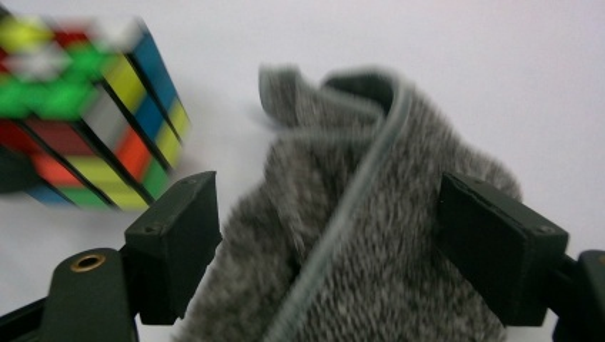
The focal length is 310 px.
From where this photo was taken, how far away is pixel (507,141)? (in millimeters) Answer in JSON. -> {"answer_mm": 173}
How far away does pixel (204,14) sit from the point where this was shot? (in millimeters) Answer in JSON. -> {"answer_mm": 283}
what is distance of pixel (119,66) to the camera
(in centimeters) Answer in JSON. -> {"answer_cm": 11.6}
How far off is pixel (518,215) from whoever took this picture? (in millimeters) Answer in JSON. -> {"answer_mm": 66}
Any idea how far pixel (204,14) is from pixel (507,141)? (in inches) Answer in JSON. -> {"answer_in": 10.4}
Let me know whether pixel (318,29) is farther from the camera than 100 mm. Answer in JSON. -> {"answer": true}
